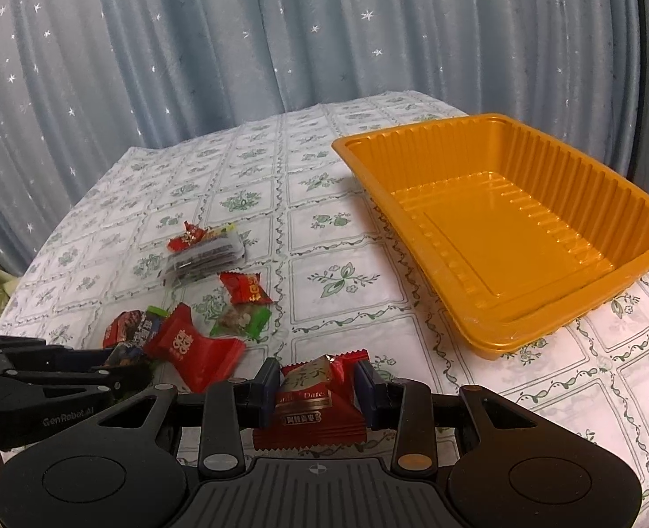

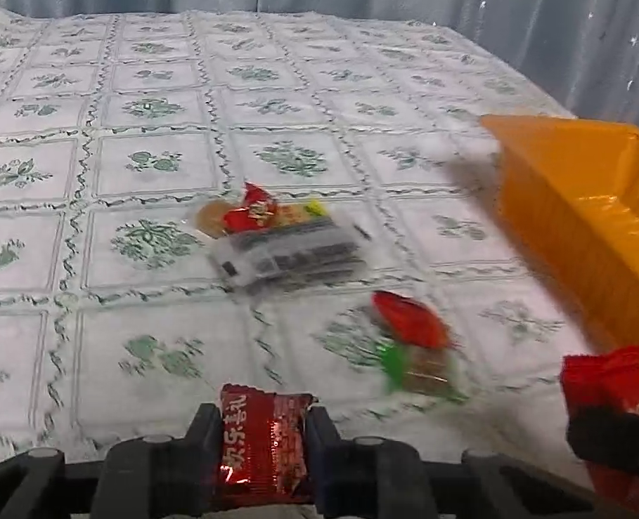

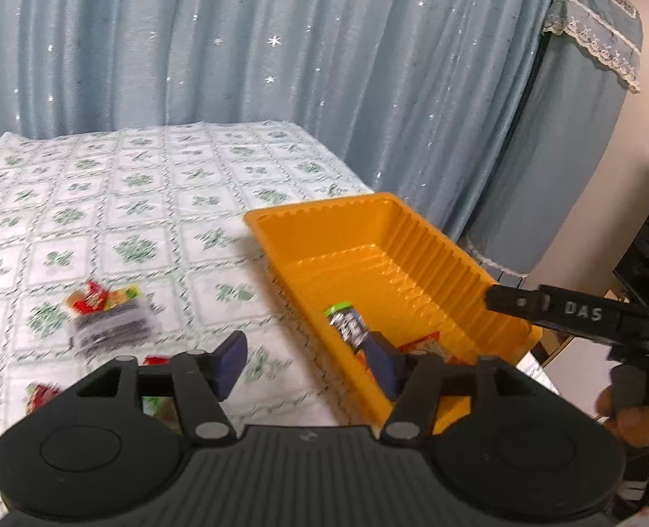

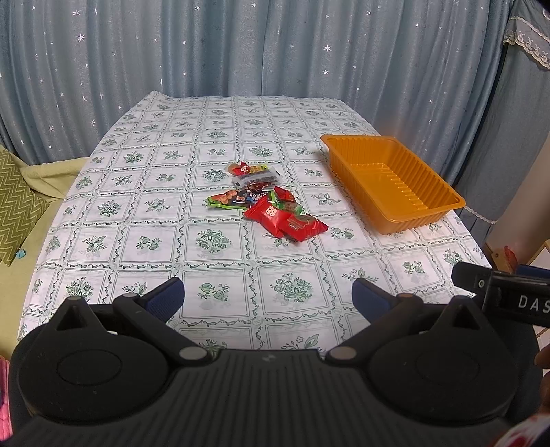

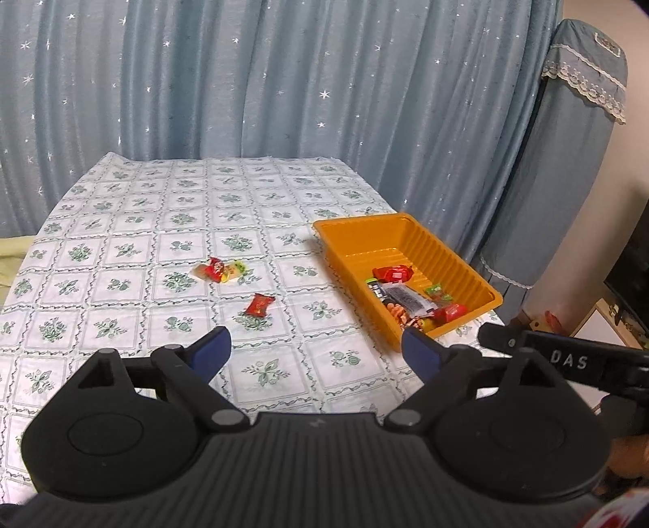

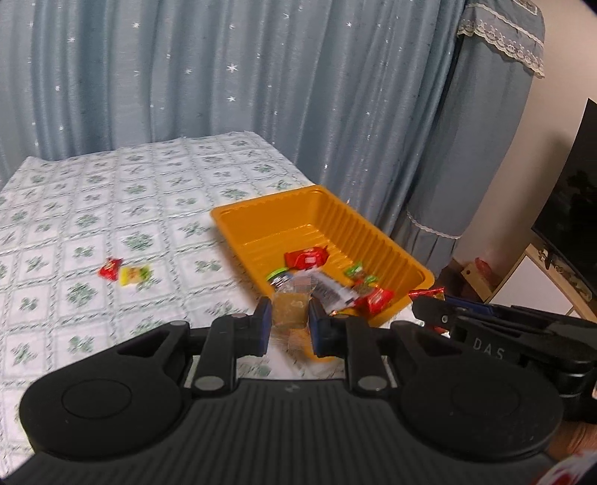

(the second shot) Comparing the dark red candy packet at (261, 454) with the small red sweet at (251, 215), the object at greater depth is the small red sweet.
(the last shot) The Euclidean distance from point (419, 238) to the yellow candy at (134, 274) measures 1.337 m.
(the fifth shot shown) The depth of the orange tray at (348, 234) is 0.542 m.
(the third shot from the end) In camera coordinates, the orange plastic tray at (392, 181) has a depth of 0.542 m.
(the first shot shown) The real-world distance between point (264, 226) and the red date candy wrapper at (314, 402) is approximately 0.254 m.
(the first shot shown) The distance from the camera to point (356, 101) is 0.714 m.
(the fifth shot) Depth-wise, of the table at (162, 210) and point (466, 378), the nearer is point (466, 378).
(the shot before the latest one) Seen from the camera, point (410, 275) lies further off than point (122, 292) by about 0.105 m.
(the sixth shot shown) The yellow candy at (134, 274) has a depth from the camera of 0.357 m.
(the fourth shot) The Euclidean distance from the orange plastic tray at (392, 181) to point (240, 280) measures 0.419 m.
